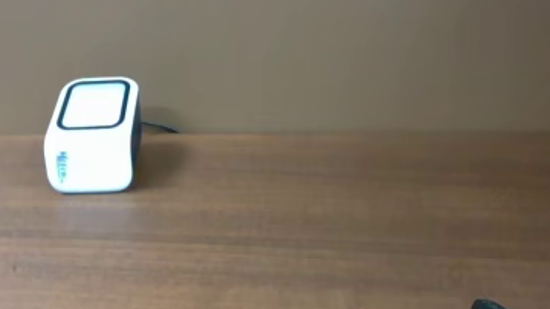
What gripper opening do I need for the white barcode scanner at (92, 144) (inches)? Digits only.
3.8
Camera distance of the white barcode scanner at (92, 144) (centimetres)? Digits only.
50.1
